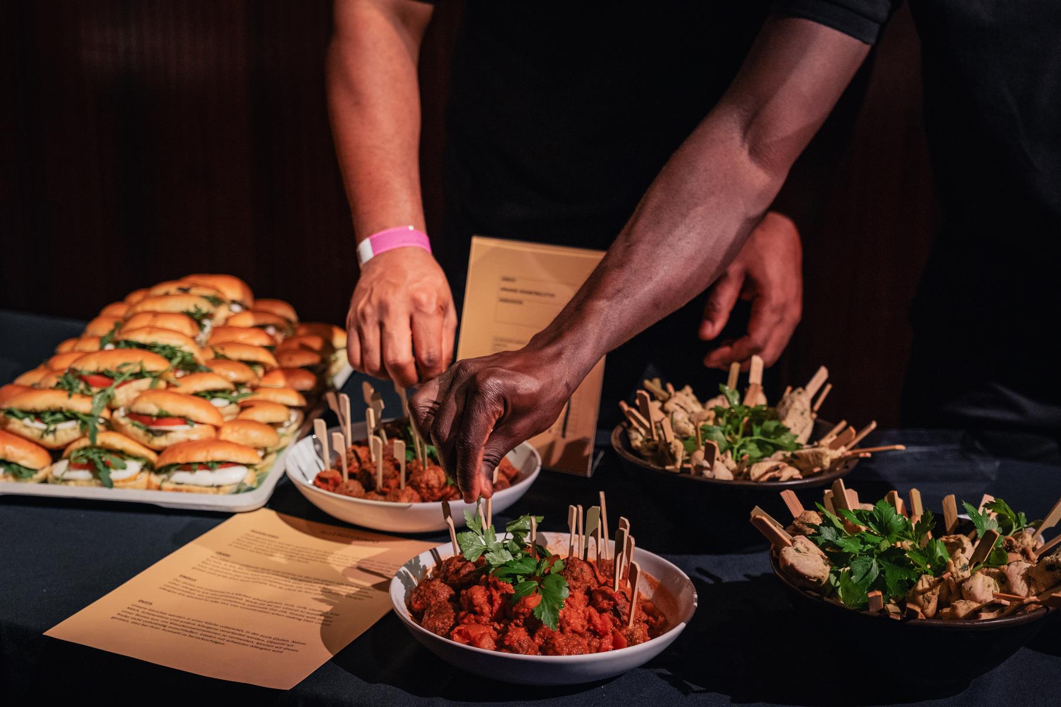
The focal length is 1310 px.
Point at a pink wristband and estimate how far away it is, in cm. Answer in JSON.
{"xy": [392, 242], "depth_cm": 122.6}
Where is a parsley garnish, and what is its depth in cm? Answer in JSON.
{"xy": [518, 564], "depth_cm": 86.2}
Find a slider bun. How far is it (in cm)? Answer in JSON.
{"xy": [201, 489], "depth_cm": 116.4}
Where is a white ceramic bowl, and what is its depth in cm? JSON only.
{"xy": [552, 664], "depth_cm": 80.2}
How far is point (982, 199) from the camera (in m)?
1.162
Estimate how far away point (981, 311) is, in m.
1.233
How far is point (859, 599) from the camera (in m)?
0.806
